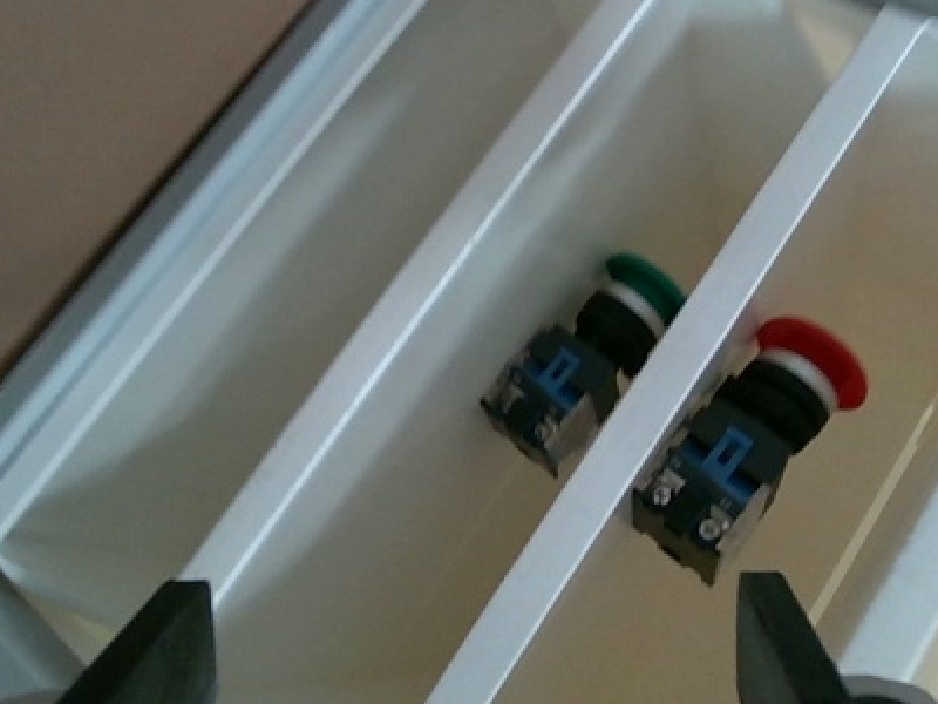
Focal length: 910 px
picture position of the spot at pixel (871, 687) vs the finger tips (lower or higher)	lower
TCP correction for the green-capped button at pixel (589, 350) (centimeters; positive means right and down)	[3, -1]
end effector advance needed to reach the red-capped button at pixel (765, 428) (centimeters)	10
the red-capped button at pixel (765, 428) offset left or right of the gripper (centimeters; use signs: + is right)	8
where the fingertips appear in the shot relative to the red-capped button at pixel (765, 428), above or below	below
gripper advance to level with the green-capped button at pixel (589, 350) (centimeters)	16
